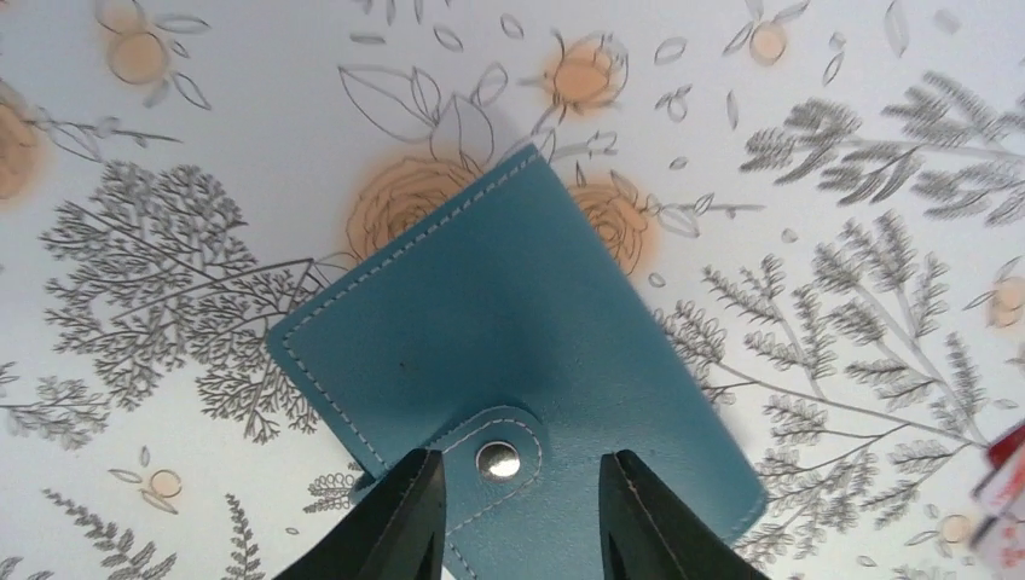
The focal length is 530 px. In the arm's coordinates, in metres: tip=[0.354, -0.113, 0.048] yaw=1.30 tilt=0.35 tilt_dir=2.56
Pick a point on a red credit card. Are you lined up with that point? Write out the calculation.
Red credit card: pixel (1001, 450)
Going straight down, the gripper lands at: (514, 436)
Error right in the image: about 0.142 m
Error up in the image: about -0.020 m
Image right, in the arm's axes = (cos(yaw), sin(yaw)) = (cos(1.30), sin(1.30)) = (0.267, 0.964)
Image up, in the arm's axes = (-sin(yaw), cos(yaw)) = (-0.964, 0.267)
Move = error right * image right + error up * image up = 0.142 * (0.267, 0.964) + (-0.020) * (-0.964, 0.267) = (0.057, 0.132) m
Target = tip + move = (0.354, -0.113) + (0.057, 0.132) = (0.411, 0.019) m
Length of the move = sqrt(0.057^2 + 0.132^2) = 0.144 m
Lined up (within 0.02 m)? 0.144 >= 0.02, so no
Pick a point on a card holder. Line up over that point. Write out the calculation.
Card holder: pixel (481, 343)
Going straight down, the gripper lands at: (514, 436)
Error right in the image: about -0.007 m
Error up in the image: about 0.020 m
Image right, in the arm's axes = (cos(yaw), sin(yaw)) = (cos(1.30), sin(1.30)) = (0.267, 0.964)
Image up, in the arm's axes = (-sin(yaw), cos(yaw)) = (-0.964, 0.267)
Move = error right * image right + error up * image up = -0.007 * (0.267, 0.964) + 0.020 * (-0.964, 0.267) = (-0.021, -0.001) m
Target = tip + move = (0.354, -0.113) + (-0.021, -0.001) = (0.333, -0.114) m
Length of the move = sqrt((-0.021)^2 + (-0.001)^2) = 0.021 m
Lined up before moving (within 0.02 m)? 0.021 >= 0.02, so no
